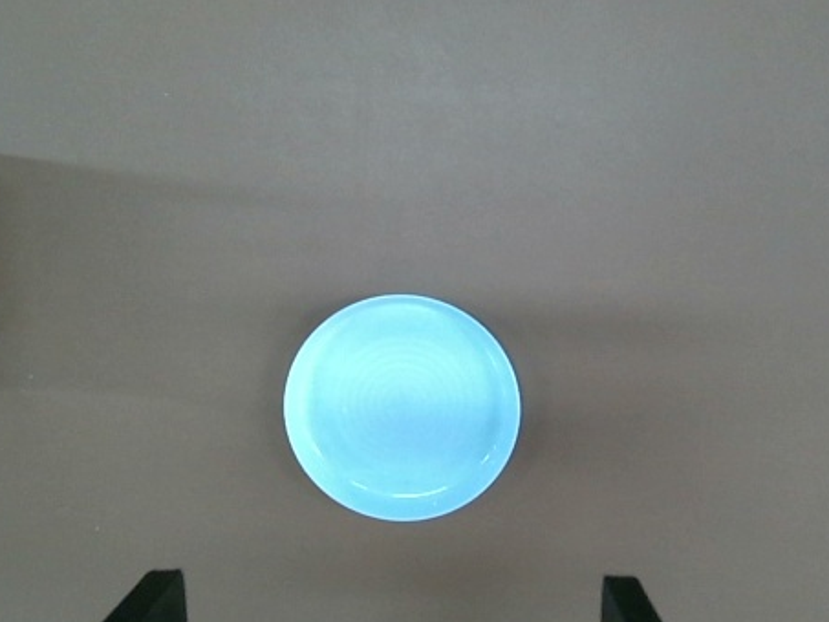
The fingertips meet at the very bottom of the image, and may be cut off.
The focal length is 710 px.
Prompt: You're trying to reach the plate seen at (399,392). Move left or right?
Response: left

Prompt: How far ahead of the fingertips is the plate, measured along the gripper's pointing direction? Give it in cm. No need to be exact. Just the number.
Response: 41

